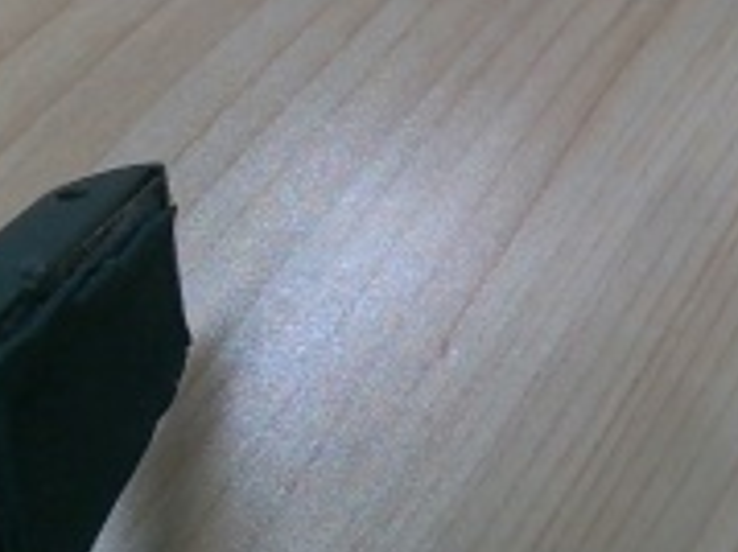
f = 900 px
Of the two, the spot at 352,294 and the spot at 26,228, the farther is the spot at 352,294.
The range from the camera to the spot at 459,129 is 131 millimeters.
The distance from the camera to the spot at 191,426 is 115 millimeters.
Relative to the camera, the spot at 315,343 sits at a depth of 118 millimeters.
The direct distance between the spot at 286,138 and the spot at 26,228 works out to 53 millimeters.
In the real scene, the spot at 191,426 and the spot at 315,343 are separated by 18 millimeters, point to point.
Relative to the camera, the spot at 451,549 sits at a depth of 109 millimeters.
